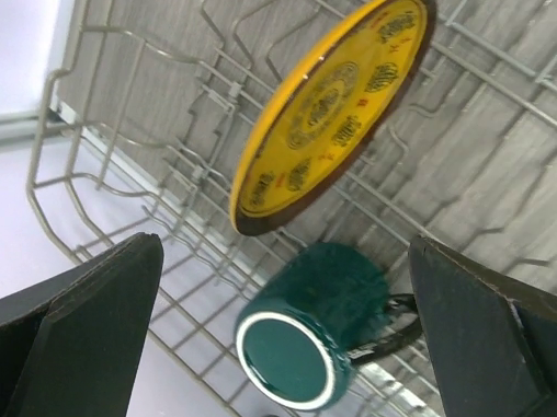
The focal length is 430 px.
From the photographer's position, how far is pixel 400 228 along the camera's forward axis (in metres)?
0.300

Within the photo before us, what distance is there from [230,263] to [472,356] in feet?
0.992

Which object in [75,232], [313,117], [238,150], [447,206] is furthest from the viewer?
[75,232]

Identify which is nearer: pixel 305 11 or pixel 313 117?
pixel 313 117

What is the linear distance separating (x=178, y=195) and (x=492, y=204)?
263mm

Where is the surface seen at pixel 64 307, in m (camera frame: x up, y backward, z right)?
(-0.020, -0.088, -0.043)

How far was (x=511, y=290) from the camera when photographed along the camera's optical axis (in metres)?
0.092

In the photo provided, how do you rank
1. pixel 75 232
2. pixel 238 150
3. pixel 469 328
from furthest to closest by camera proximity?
1. pixel 75 232
2. pixel 238 150
3. pixel 469 328

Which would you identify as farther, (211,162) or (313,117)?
(211,162)

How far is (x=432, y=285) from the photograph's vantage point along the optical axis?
0.127 metres

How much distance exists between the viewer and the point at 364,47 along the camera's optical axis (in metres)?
0.209

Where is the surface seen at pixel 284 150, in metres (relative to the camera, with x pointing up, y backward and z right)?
(0.030, -0.224, 0.003)

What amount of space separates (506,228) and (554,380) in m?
0.222

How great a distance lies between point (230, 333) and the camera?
1.235 ft

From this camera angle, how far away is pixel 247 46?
317mm

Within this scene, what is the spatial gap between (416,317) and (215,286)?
7.26 inches

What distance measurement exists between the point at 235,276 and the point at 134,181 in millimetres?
136

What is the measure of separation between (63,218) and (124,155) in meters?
0.082

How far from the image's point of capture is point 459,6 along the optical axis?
23.7 cm

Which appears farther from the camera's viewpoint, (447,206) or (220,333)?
(220,333)

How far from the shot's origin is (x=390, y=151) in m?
0.289

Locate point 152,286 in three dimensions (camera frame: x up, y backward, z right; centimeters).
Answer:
(-2.5, -14.4, -4.1)

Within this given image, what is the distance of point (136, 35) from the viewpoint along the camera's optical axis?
358 mm
